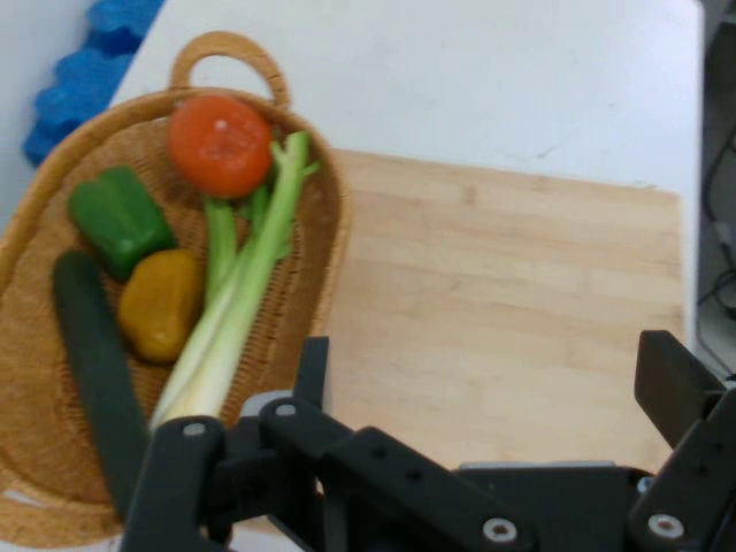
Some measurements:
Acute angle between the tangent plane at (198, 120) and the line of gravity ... 73 deg
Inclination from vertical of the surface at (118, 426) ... 72 deg
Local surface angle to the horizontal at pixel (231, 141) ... 34 deg
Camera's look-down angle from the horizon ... 60 deg
